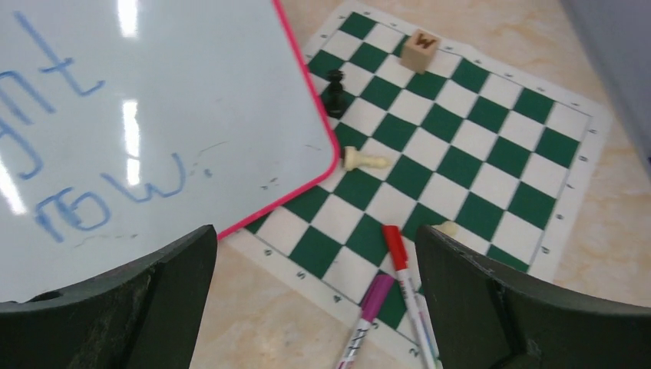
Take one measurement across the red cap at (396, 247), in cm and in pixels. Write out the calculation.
Physical size ≈ 3.9 cm
Edges: (389, 225), (403, 268)
Size in the image = √((403 − 389)² + (268 − 225)²) = 45 px
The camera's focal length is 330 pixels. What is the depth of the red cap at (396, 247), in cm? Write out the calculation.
Depth = focal length × physical size / size in the image = 330 × 3.9 / 45 = 28.6 cm
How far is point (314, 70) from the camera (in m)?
0.381
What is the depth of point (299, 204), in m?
0.318
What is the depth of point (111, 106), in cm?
23.0
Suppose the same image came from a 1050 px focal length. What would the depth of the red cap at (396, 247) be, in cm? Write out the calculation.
Depth = focal length × physical size / size in the image = 1050 × 3.9 / 45 = 91.0 cm
